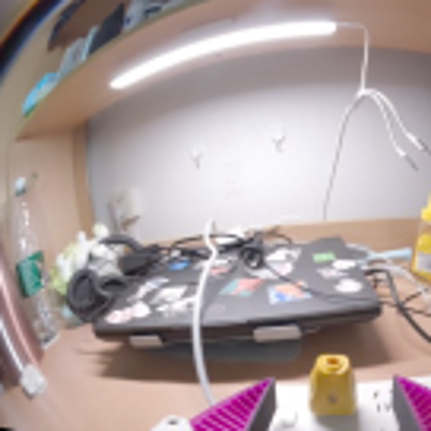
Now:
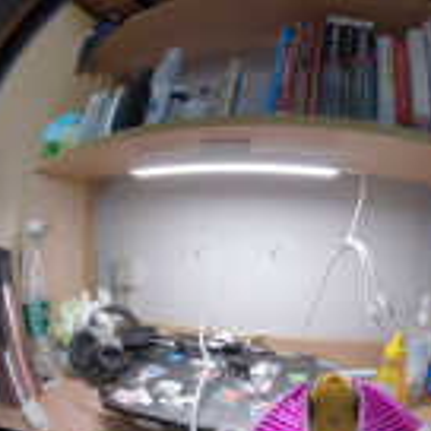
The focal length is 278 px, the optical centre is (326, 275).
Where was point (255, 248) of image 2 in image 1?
[257, 143]
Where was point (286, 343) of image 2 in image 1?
[305, 230]
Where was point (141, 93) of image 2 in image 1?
[114, 21]
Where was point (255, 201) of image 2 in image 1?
[250, 96]
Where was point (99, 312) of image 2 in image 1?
[96, 245]
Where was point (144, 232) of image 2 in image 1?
[137, 160]
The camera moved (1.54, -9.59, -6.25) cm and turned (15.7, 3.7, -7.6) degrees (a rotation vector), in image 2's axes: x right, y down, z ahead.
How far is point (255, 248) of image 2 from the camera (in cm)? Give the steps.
Same point in image 1: (257, 143)
Lens distortion: too large to triangulate
Depth ~ 72.8 cm
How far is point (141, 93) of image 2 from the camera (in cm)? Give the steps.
Same point in image 1: (114, 21)
Lens distortion: too large to triangulate
Depth ~ 31.9 cm
